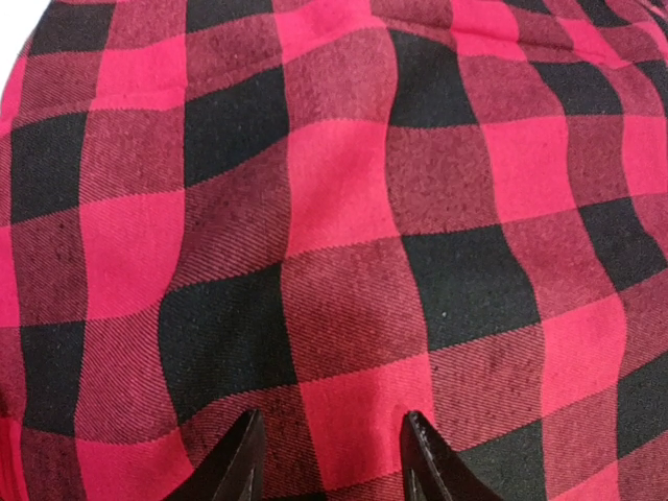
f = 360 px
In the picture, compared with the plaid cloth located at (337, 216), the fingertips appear lower.
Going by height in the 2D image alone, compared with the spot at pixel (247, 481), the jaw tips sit higher.
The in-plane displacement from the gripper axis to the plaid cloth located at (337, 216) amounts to 0.001 m right and 0.049 m up.
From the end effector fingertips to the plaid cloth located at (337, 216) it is 0.064 m.
